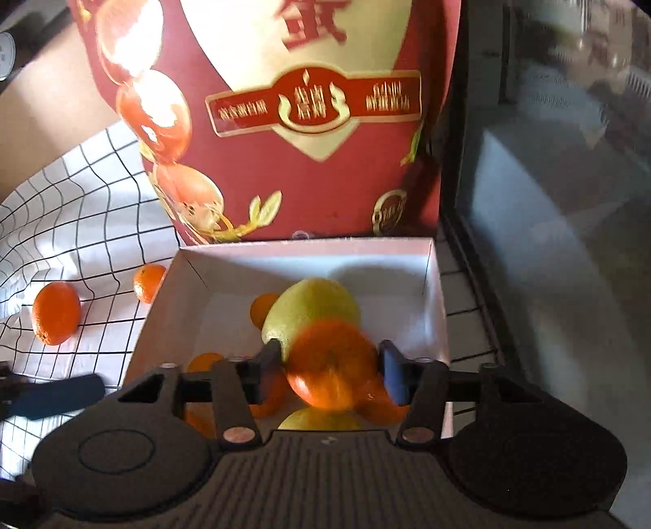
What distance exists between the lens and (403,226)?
0.663 ft

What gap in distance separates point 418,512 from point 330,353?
3.16 inches

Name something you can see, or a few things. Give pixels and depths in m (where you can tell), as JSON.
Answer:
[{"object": "small mandarin", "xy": [149, 282], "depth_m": 0.259}, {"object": "yellow-green fruit", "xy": [313, 305], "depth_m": 0.181}, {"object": "checked cloth", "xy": [81, 228], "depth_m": 0.275}, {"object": "white box", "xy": [431, 285]}]

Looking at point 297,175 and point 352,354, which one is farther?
point 297,175

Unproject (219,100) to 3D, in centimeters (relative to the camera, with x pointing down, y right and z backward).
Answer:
(-9.4, -5.9, -13.8)

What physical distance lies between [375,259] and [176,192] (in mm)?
153

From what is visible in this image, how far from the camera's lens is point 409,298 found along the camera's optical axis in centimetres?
22.4

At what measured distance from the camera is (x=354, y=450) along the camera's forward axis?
5.3cm

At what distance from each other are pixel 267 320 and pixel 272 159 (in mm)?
100

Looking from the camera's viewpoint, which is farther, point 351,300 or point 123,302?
point 123,302

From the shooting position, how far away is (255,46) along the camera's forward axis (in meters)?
0.114

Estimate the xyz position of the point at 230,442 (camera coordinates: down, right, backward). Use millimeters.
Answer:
(35, -20, -53)

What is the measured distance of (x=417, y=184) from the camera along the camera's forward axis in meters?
0.176

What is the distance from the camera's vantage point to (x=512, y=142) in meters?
0.153

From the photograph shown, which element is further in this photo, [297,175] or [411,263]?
[411,263]

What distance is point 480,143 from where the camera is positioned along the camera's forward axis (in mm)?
177

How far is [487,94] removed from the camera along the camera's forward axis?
0.170m

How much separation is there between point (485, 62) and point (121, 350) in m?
0.402
